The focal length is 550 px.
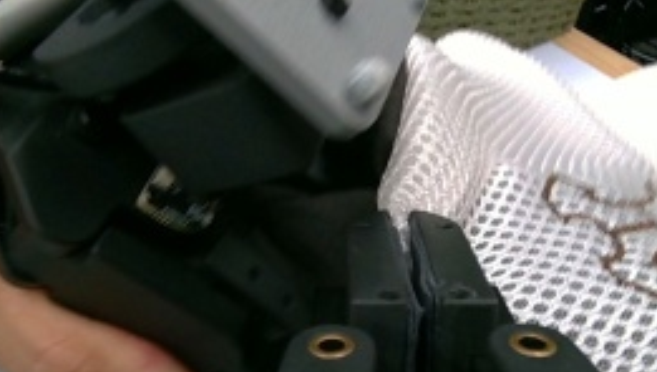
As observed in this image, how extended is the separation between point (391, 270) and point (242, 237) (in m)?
0.039

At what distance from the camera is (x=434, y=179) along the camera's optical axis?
147mm

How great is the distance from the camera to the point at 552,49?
0.434 m

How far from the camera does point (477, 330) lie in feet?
0.288

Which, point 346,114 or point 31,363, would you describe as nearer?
point 346,114

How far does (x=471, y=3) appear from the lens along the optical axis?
13.97 inches

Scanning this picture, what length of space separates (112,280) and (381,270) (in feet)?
0.149

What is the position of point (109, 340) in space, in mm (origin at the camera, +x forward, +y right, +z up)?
(91, -36, -26)

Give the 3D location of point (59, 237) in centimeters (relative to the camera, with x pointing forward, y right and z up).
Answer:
(7.9, -3.8, -0.7)

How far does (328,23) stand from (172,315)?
0.054 m

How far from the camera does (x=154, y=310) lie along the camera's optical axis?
0.292ft

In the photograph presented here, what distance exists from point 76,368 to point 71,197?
3.0 centimetres

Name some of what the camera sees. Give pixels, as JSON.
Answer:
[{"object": "white mesh bag", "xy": [628, 207]}]

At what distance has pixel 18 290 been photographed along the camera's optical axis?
0.299ft

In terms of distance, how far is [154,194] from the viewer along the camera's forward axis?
8.7 cm

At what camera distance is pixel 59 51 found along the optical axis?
0.219 ft

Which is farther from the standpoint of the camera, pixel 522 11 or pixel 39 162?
pixel 522 11
